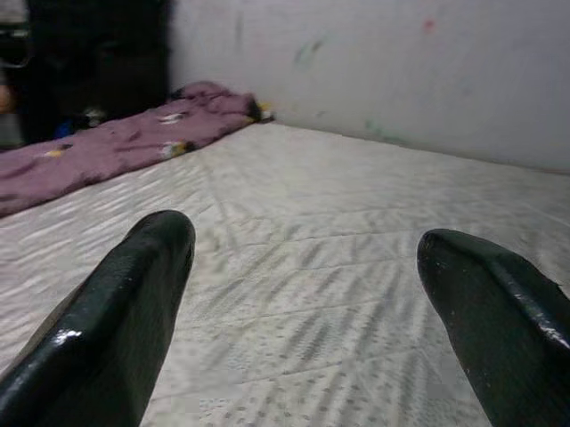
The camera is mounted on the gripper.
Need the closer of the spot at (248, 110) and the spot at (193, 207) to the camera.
the spot at (193, 207)
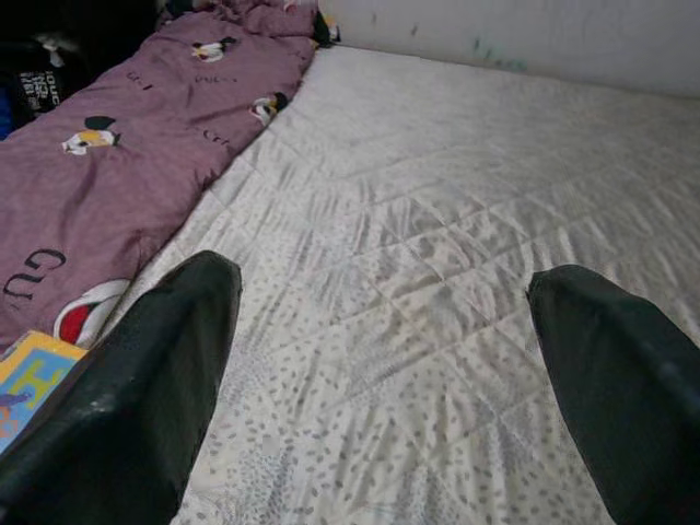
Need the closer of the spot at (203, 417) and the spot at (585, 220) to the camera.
the spot at (203, 417)
